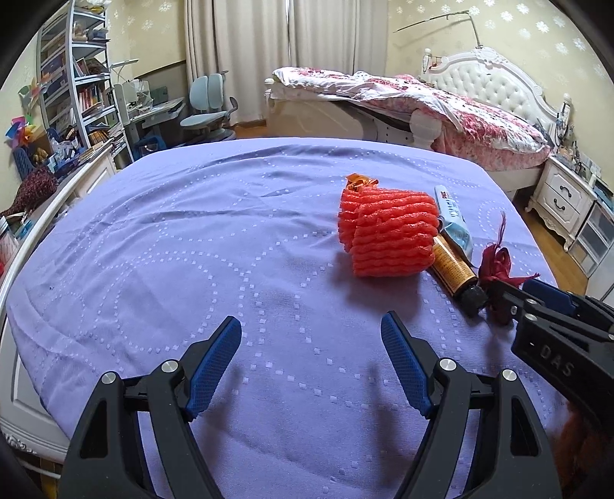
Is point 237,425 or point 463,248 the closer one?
point 237,425

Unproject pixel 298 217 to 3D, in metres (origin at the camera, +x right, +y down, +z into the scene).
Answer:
(-0.009, -0.037, 0.213)

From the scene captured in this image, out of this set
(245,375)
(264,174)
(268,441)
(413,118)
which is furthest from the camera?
(413,118)

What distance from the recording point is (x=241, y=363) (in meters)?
0.124

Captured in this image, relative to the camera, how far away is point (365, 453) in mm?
86

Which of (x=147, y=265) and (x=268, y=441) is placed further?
(x=147, y=265)

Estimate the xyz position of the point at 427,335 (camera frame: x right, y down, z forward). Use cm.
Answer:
(7.6, 4.9, 13.1)

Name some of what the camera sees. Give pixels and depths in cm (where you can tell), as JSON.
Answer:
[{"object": "foam net", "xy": [388, 234]}, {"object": "ribbon", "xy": [497, 268], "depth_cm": 14.2}, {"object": "desk chair", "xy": [207, 111], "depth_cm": 187.1}]

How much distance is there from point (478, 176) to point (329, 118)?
0.864 m

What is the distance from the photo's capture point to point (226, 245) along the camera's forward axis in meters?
0.193

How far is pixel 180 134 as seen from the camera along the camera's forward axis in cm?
200.6

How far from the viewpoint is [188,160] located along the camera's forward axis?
0.349 m

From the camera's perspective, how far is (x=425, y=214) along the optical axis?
0.127 meters

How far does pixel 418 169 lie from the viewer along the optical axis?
291 mm

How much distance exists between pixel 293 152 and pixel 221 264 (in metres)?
0.234

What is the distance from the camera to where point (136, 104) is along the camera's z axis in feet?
4.203

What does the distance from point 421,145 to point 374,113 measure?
20.8cm

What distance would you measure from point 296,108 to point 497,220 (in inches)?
58.30
